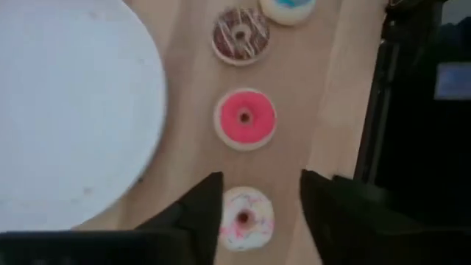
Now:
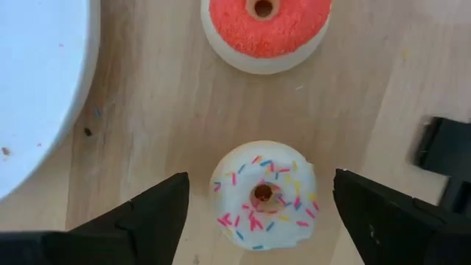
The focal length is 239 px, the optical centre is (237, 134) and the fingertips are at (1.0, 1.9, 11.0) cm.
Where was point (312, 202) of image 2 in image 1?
[270, 220]
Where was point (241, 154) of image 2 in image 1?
[233, 192]
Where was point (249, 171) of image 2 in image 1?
[236, 200]
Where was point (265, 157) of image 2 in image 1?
[245, 193]
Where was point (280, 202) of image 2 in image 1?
[253, 221]
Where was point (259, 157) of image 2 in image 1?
[241, 193]
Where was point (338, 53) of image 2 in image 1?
[282, 140]
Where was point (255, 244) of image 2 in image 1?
[239, 245]
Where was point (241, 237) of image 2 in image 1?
[231, 242]
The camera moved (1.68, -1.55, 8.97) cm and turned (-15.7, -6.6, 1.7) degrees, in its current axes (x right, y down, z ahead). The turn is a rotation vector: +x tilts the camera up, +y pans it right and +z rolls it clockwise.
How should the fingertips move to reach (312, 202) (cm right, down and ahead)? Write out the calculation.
Same point in image 1: (270, 220)
Lens distortion: small
Corrected for the turn = (270, 220) rotated by (15.7, 6.6, -1.7) degrees = (298, 151)
Disparity in y = 151 - 202 = -51 px
Pixels from centre = 151 - 134 = 17 px
Depth = (focal length × move down - pixels from centre × move ahead) / disparity = (239 × (-1.55) - 17 × 8.97) / (-51) = (-370.45 - 152.49) / (-51) = -522.94 / (-51) = 10.3 cm
Right of the camera = (x - centre x) × depth / focal length = (312 - 237) × 10.3 / 239 = 3.2 cm
Down from the camera = (y - centre y) × depth / focal length = (202 - 134) × 10.3 / 239 = 2.9 cm
Offset = (right, down, depth) - fingertips = (3.2, 2.9, 10.3) - (1.0, 1.9, 11.0) = (2.2, 1.0, -0.7) cm
Between the fingers? maybe
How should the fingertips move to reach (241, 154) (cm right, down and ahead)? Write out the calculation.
Same point in image 1: (233, 192)
Lens distortion: small
Corrected for the turn = (233, 192) rotated by (15.7, 6.6, -1.7) degrees = (261, 125)
Disparity in y = 125 - 154 = -29 px
Pixels from centre = 125 - 134 = -9 px
Depth = (focal length × move down - pixels from centre × move ahead) / disparity = (239 × (-1.55) - (-9) × 8.97) / (-29) = (-370.45 - (-80.73)) / (-29) = -289.72 / (-29) = 10.0 cm
Right of the camera = (x - centre x) × depth / focal length = (241 - 237) × 10.0 / 239 = 0.2 cm
Down from the camera = (y - centre y) × depth / focal length = (154 - 134) × 10.0 / 239 = 0.8 cm
Offset = (right, down, depth) - fingertips = (0.2, 0.8, 10.0) - (1.0, 1.9, 11.0) = (-0.8, -1.1, -1.0) cm
Between the fingers? maybe
